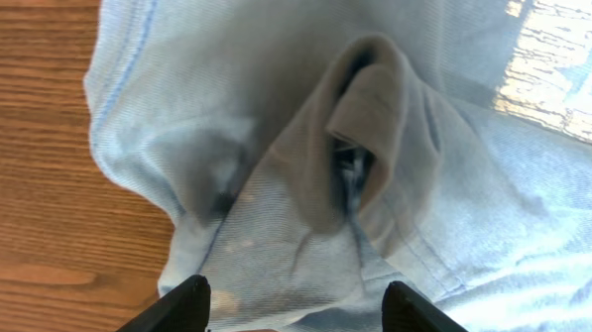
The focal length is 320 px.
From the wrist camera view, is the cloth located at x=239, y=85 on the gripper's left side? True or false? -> True
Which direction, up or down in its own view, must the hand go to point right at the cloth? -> Up
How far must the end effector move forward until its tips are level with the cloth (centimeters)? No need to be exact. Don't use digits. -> Five centimetres
